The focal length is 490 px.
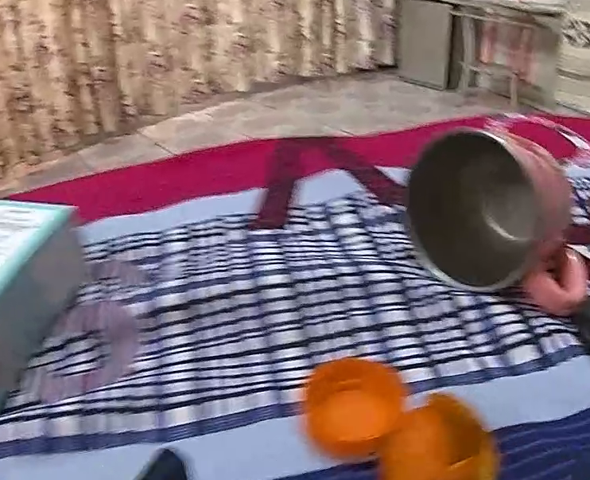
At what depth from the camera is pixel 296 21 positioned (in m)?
2.48

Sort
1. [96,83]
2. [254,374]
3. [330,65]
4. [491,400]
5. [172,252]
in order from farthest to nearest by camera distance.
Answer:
1. [330,65]
2. [96,83]
3. [172,252]
4. [254,374]
5. [491,400]

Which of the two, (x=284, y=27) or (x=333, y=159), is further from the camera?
(x=284, y=27)

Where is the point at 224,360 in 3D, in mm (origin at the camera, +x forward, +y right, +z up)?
(208, -31, -51)

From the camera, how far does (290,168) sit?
0.33m

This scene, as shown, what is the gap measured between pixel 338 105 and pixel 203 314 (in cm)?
220.3

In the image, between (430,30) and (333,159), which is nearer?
(333,159)

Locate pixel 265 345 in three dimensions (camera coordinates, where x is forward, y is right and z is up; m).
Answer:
(0.213, -0.014, -0.046)

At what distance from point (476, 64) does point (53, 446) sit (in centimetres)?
267.7

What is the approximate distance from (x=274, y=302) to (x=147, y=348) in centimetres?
6.4

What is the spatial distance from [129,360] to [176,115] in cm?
233.5

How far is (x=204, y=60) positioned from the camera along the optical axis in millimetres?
2339

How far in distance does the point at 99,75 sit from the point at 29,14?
0.46 meters

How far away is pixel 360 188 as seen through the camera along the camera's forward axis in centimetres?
30.3

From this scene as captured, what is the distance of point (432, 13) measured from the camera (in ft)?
7.95

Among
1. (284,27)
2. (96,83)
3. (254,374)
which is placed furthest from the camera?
(284,27)

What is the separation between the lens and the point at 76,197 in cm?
33.1

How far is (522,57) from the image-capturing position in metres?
2.26

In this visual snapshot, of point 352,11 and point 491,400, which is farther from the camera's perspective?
point 352,11

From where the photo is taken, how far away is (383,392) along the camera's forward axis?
17.9cm

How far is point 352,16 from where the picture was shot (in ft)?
8.54

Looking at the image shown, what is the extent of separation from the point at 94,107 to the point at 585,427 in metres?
2.31

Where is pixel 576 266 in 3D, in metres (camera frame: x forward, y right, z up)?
(0.226, 0.145, -0.010)
